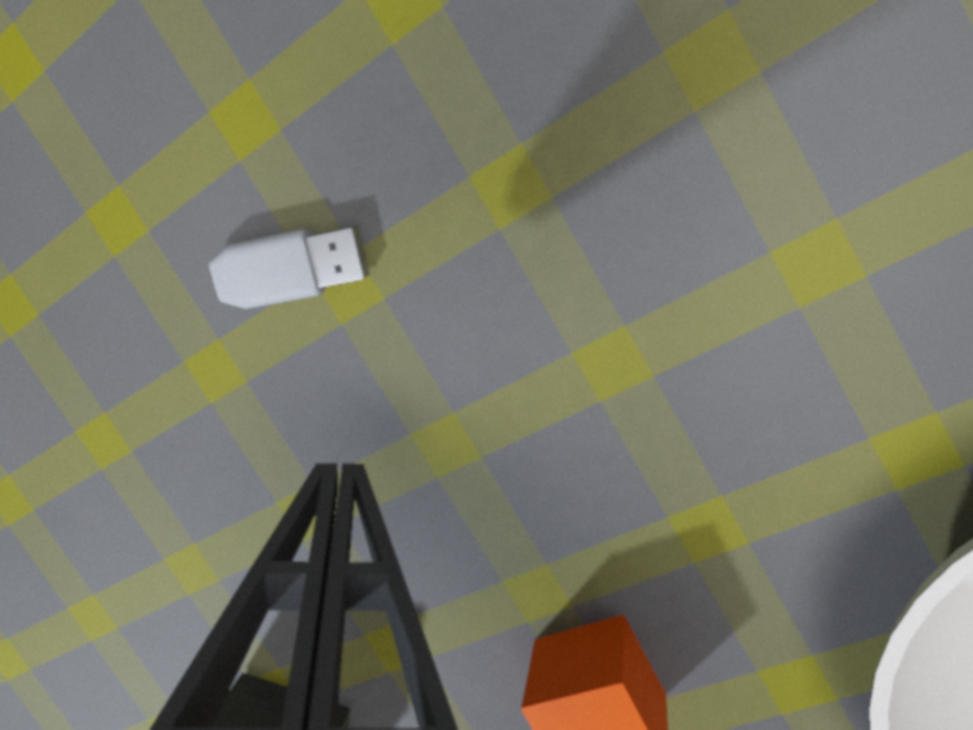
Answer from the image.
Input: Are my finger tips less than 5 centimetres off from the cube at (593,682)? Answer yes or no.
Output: No
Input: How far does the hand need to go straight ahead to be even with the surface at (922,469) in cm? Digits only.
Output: 0.6
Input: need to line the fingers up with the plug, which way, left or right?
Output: left
